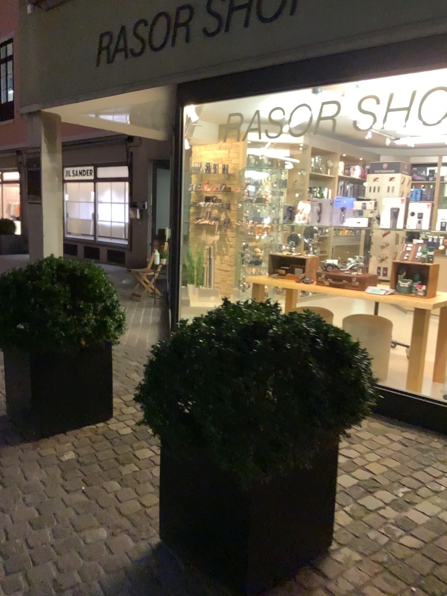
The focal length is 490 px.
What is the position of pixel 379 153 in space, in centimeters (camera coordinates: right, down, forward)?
(146, -128, 459)

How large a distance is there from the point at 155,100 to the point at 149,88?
0.45 feet

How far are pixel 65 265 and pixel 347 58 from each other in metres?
2.25

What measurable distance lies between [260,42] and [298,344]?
112 inches

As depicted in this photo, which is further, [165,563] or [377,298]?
[377,298]

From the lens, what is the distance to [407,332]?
3832 mm

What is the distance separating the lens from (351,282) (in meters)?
4.20

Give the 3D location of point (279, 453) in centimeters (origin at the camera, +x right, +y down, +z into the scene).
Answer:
(17, 49, 148)

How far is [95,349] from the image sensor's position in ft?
9.77

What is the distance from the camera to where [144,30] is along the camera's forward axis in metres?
4.46

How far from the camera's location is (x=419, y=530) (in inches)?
82.3

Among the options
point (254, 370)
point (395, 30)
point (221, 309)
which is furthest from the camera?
point (395, 30)

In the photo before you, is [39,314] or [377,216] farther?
[377,216]

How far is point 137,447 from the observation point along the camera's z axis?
273cm

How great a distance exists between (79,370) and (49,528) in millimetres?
1035

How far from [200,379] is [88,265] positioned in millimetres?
1717

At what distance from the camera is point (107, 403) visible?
10.4ft

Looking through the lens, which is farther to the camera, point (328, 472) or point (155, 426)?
point (328, 472)

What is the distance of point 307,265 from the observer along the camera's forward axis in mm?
4492

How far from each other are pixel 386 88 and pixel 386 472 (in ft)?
7.67

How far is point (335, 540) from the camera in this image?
2023mm

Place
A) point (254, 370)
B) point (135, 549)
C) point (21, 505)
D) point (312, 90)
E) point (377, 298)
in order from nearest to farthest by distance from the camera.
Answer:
1. point (254, 370)
2. point (135, 549)
3. point (21, 505)
4. point (312, 90)
5. point (377, 298)

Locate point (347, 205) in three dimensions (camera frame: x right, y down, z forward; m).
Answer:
(1.13, -0.79, 4.50)
